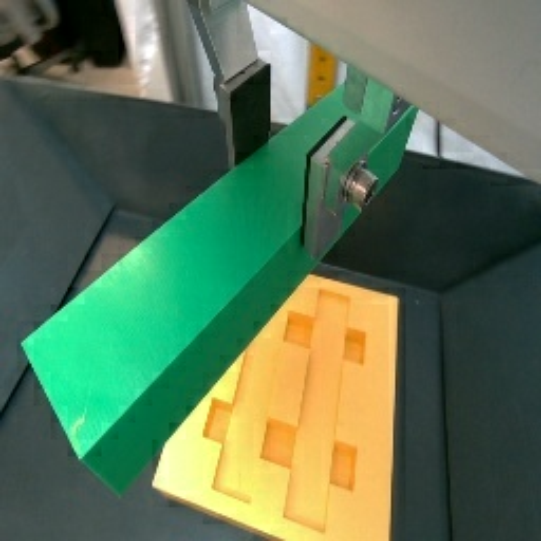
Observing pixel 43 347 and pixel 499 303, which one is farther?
pixel 499 303

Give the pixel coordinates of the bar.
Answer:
(191, 307)

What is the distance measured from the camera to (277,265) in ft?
0.409

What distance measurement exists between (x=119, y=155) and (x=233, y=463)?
379 mm

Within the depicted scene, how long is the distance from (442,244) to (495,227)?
5.9cm

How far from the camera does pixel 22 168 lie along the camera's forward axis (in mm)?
477

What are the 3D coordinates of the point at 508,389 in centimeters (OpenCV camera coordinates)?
(26.4, 9.8, 35.4)

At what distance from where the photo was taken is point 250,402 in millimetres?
369

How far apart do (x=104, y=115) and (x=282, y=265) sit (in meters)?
0.455

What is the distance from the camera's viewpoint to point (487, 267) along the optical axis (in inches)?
16.91

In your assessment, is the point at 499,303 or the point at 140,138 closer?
the point at 499,303

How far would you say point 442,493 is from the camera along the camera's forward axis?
14.37 inches

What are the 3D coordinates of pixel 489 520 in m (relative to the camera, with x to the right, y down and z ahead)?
(0.220, 0.185, 0.320)

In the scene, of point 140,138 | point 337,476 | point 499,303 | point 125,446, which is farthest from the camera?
point 140,138

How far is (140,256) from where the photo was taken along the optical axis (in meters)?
0.117

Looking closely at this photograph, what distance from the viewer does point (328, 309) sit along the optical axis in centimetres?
42.1

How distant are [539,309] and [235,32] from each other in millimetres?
409

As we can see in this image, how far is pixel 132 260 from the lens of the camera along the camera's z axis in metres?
0.115
